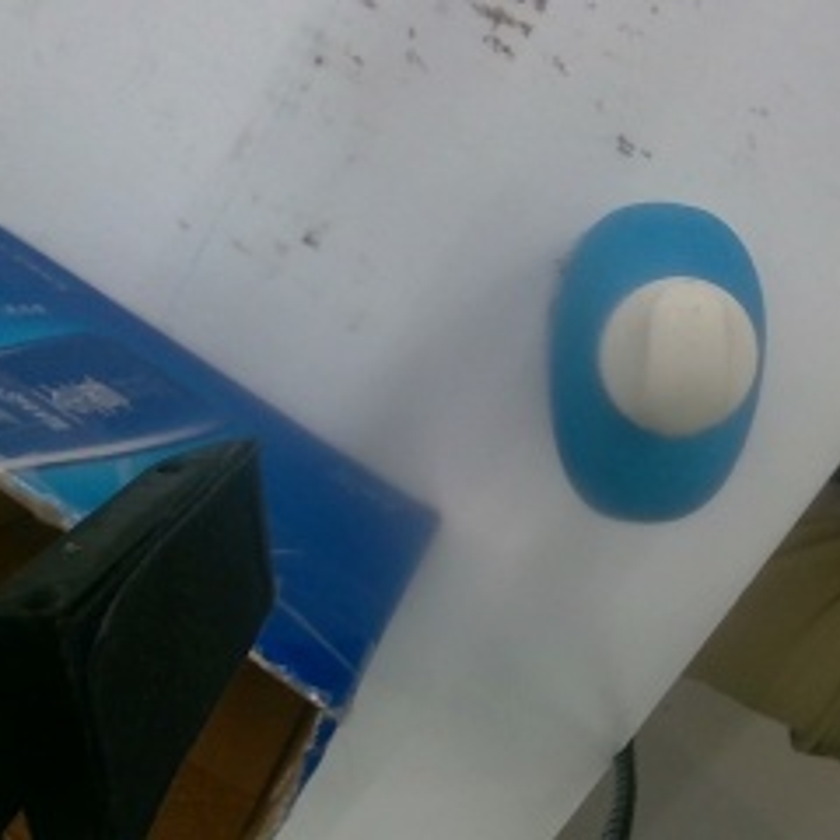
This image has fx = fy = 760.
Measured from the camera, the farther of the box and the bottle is the box.
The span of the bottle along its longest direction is 7.8 cm.
